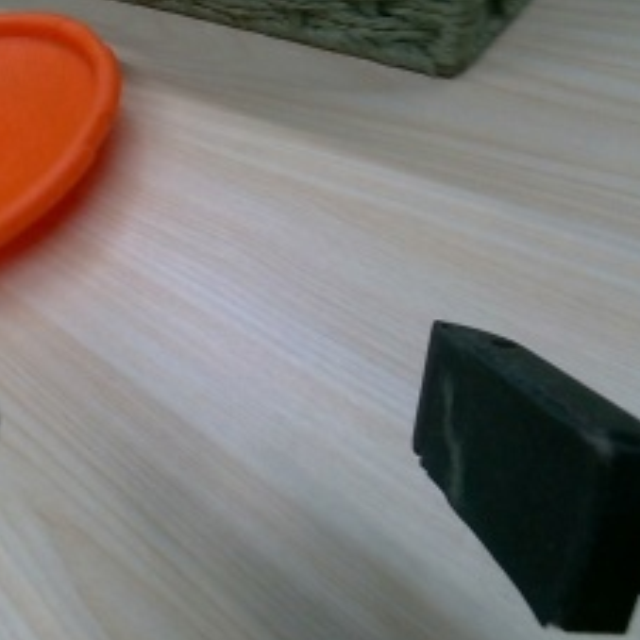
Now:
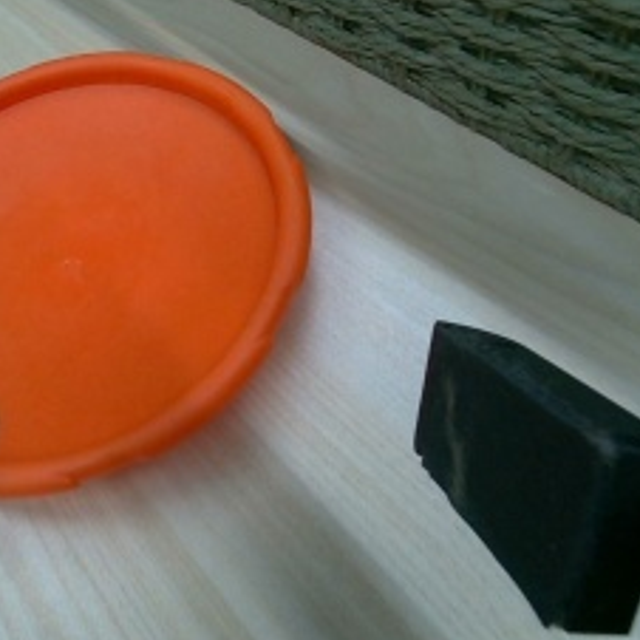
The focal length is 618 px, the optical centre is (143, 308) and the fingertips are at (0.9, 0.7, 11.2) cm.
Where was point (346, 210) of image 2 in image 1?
[156, 91]
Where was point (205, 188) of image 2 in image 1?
[47, 90]
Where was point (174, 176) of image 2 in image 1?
[27, 93]
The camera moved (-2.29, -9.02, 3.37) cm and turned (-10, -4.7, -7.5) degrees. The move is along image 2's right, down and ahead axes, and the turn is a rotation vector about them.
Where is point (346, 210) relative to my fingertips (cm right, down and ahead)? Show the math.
Same point in image 1: (156, 91)
Lens distortion: small
Corrected for the turn = (156, 91) rotated by (10, 4.7, 7.5) degrees = (248, -34)
Disparity in y = -34 - 210 = -244 px
Pixels from centre = -34 - 308 = -342 px
Depth = (focal length × move down - pixels from centre × move ahead) / disparity = (618 × (-9.02) - (-342) × 3.37) / (-244) = (-5574.36 - (-1152.54)) / (-244) = -4421.82 / (-244) = 18.1 cm
Right of the camera = (x - centre x) × depth / focal length = (346 - 143) × 18.1 / 618 = 5.9 cm
Down from the camera = (y - centre y) × depth / focal length = (210 - 308) × 18.1 / 618 = -2.9 cm
Offset = (right, down, depth) - fingertips = (5.9, -2.9, 18.1) - (0.9, 0.7, 11.2) = (5.0, -3.6, 6.9) cm
Between the fingers? no
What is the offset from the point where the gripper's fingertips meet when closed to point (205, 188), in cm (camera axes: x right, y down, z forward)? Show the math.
Same point in image 1: (47, 90)
Lens distortion: small
Corrected for the turn = (47, 90) rotated by (10, 4.7, 7.5) degrees = (131, -47)
Disparity in y = -47 - 188 = -235 px
Pixels from centre = -47 - 308 = -355 px
Depth = (focal length × move down - pixels from centre × move ahead) / disparity = (618 × (-9.02) - (-355) × 3.37) / (-235) = (-5574.36 - (-1196.35)) / (-235) = -4378.01 / (-235) = 18.6 cm
Right of the camera = (x - centre x) × depth / focal length = (205 - 143) × 18.6 / 618 = 1.9 cm
Down from the camera = (y - centre y) × depth / focal length = (188 - 308) × 18.6 / 618 = -3.6 cm
Offset = (right, down, depth) - fingertips = (1.9, -3.6, 18.6) - (0.9, 0.7, 11.2) = (1.0, -4.3, 7.4) cm
Between the fingers? no
